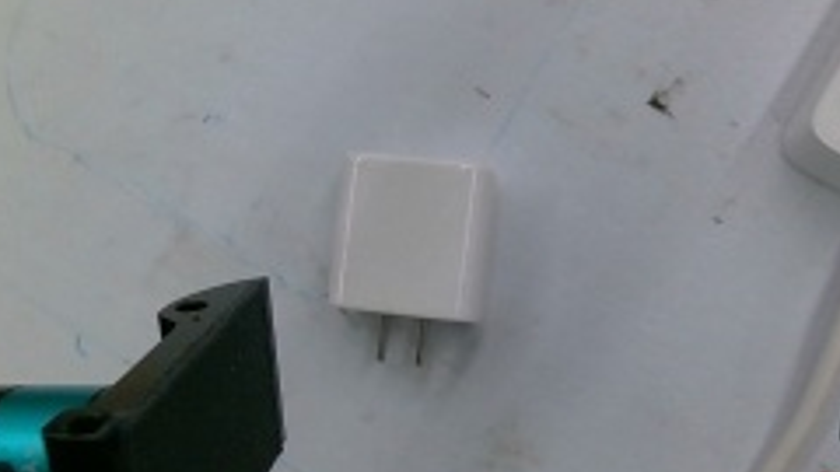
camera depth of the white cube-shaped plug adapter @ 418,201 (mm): 235
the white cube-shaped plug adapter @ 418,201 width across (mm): 47
